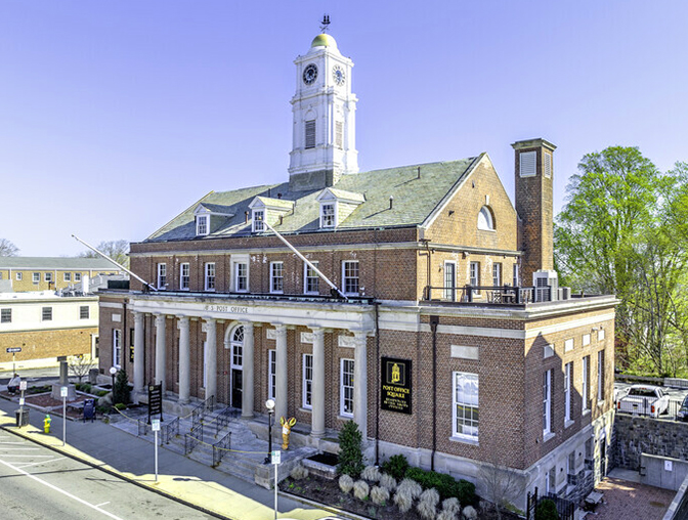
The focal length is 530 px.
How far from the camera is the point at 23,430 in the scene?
1172 inches

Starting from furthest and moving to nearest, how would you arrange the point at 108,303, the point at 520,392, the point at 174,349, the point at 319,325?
the point at 108,303 → the point at 174,349 → the point at 319,325 → the point at 520,392

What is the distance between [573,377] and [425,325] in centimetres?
803

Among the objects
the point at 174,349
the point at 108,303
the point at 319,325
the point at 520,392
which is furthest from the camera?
the point at 108,303

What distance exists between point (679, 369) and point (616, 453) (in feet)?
45.0

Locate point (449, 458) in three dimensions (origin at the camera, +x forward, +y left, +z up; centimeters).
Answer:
(2173, -433, -809)

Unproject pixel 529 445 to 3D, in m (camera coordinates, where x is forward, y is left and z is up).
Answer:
(20.34, -7.10, -7.10)

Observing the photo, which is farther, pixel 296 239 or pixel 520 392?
pixel 296 239

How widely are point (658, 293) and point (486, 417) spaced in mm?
26103

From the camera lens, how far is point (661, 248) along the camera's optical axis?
38.5 metres

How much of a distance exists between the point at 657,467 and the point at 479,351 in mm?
12883

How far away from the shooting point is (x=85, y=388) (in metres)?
38.2

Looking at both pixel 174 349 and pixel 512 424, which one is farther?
pixel 174 349

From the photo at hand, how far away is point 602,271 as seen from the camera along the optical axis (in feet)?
142

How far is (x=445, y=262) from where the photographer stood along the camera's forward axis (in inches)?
1000

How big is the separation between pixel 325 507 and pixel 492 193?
60.2 feet

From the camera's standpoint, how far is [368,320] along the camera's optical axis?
2366 cm

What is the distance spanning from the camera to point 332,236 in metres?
26.5

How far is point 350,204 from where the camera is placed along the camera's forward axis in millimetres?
28375

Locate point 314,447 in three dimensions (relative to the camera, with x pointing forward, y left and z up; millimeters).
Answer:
(24703, 1354, -8716)

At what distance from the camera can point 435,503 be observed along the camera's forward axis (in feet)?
64.0

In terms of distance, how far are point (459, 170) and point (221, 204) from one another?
58.4 ft

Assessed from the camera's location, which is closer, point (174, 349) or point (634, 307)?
point (174, 349)
